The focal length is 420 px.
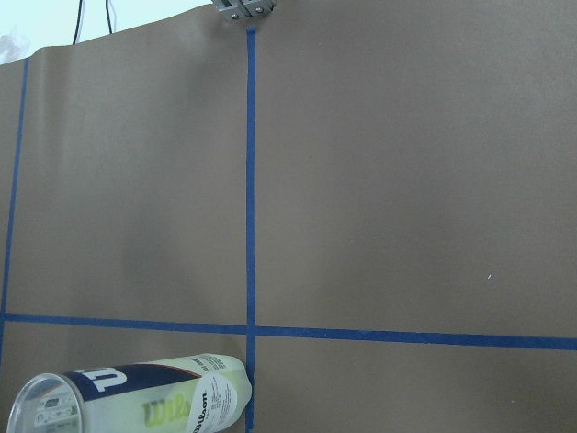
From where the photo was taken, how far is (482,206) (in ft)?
1.29

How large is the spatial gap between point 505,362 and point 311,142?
0.28m

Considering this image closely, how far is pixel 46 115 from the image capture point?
2.074ft

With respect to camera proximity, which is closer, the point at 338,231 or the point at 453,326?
the point at 453,326

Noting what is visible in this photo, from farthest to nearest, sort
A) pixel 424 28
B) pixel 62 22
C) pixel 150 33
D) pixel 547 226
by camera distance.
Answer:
pixel 62 22
pixel 150 33
pixel 424 28
pixel 547 226

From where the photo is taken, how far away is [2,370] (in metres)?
0.60

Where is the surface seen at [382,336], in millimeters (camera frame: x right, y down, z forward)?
(91, 117, 411)

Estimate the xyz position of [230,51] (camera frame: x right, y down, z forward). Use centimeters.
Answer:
(-7.2, -20.4, 52.1)

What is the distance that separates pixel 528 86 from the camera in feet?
1.28

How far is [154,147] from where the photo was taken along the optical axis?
0.55 m

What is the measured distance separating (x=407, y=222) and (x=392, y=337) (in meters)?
0.11

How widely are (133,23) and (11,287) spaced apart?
469 millimetres

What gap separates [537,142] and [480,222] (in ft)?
0.29

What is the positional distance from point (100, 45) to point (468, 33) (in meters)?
0.49

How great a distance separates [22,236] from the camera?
0.62m

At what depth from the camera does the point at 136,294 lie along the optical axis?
527 millimetres

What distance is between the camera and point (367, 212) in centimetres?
43.2

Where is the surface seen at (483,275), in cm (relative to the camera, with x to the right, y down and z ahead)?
(17.8, 5.4, 38.5)

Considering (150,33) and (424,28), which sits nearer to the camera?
(424,28)

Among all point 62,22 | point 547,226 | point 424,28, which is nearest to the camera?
point 547,226

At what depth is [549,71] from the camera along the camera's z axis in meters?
0.39

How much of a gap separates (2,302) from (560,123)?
0.73 metres

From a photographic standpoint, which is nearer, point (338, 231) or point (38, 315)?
point (338, 231)
